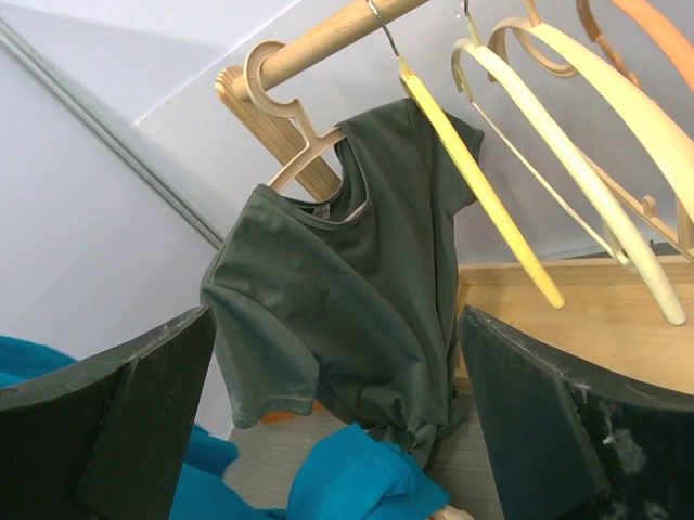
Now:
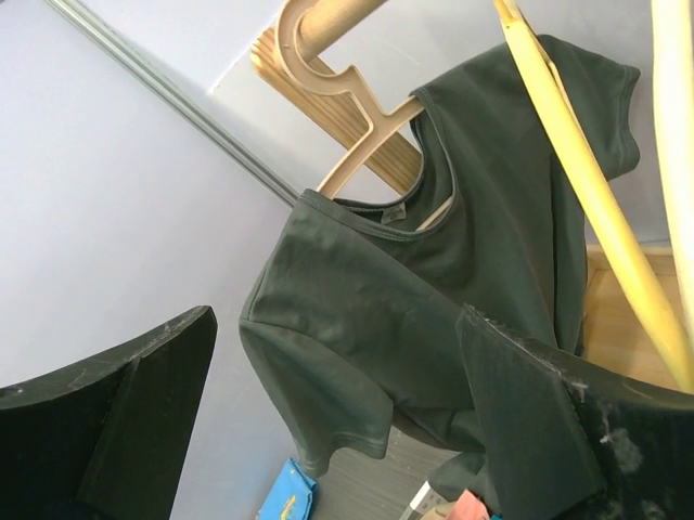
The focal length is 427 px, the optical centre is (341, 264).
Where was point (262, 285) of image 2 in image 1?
[223, 255]
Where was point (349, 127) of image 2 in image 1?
[285, 147]
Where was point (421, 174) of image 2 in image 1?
[341, 185]
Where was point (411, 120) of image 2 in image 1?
[335, 144]
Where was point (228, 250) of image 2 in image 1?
[140, 274]
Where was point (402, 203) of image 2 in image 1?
[328, 203]
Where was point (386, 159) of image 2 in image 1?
[311, 175]
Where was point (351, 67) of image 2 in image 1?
[296, 100]
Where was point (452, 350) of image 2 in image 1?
[364, 325]
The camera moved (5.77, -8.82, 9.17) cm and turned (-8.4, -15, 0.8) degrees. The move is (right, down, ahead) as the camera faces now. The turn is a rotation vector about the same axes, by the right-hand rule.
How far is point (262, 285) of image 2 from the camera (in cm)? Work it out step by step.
In image 1: (223, 255)
Lens distortion: small
Without the rotation = (223, 255) rotated by (8.4, 15, -0.8) degrees = (337, 194)
Parallax in y = 194 - 285 = -91 px
Pixels from centre = 194 - 264 = -70 px
Depth = (focal length × move down - pixels from centre × move ahead) / parallax = (427 × (-8.82) - (-70) × 9.17) / (-91) = (-3766.14 - (-641.9)) / (-91) = -3124.24 / (-91) = 34.3 cm
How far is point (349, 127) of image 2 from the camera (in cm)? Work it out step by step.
In image 1: (285, 147)
Lens distortion: small
Without the rotation = (285, 147) rotated by (8.4, 15, -0.8) degrees = (395, 76)
Parallax in y = 76 - 127 = -51 px
Pixels from centre = 76 - 264 = -188 px
Depth = (focal length × move down - pixels from centre × move ahead) / parallax = (427 × (-8.82) - (-188) × 9.17) / (-51) = (-3766.14 - (-1723.96)) / (-51) = -2042.18 / (-51) = 40.0 cm
